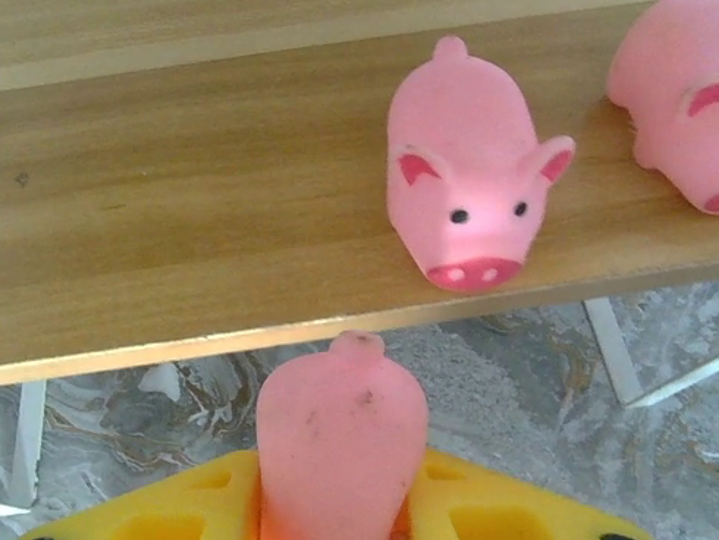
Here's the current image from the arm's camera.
[request] Please tell me the depth of the pink pig toy @ (339, 449) as seen from the camera. (in mm)
[reply] 75
[request] Compared with the spot at pixel (341, 367), is the spot at pixel (627, 512) closer to the camera?
[reply] no
[request] please estimate depth for the spot at pixel (286, 103)
(in mm)
[reply] 143
[request] The spot at pixel (82, 300) is how far from the camera, in mm?
[reply] 119
